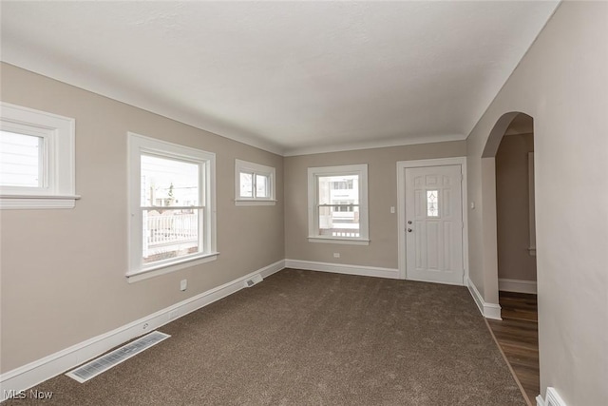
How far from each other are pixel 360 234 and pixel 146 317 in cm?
352

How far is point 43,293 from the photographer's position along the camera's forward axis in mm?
2094

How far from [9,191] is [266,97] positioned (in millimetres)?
2166

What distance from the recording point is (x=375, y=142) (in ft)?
15.9

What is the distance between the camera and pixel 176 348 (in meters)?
2.52

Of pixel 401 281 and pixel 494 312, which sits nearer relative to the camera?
pixel 494 312

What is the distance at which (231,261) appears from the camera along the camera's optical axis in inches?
162

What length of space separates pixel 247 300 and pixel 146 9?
128 inches

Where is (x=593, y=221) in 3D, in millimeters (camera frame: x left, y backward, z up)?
(-1233, -1175, -77)

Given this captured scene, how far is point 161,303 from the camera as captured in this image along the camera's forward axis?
303 cm

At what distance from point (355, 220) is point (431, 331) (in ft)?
8.40

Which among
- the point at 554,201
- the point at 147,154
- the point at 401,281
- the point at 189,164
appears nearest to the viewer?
the point at 554,201

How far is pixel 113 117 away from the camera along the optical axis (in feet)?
8.51

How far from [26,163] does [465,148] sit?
5.21 m

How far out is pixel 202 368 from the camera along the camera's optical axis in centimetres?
222

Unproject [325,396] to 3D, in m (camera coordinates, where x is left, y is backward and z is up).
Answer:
(-0.15, -1.91, -1.33)

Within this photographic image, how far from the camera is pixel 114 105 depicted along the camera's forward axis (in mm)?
2605

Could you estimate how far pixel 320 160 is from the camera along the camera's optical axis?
5.33 m

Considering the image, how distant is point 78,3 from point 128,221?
5.98 feet

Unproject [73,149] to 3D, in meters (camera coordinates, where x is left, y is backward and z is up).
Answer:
(1.91, -2.28, 0.44)

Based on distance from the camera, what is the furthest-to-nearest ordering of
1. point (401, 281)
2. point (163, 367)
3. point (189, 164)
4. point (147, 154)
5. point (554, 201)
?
1. point (401, 281)
2. point (189, 164)
3. point (147, 154)
4. point (163, 367)
5. point (554, 201)

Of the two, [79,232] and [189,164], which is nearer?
[79,232]
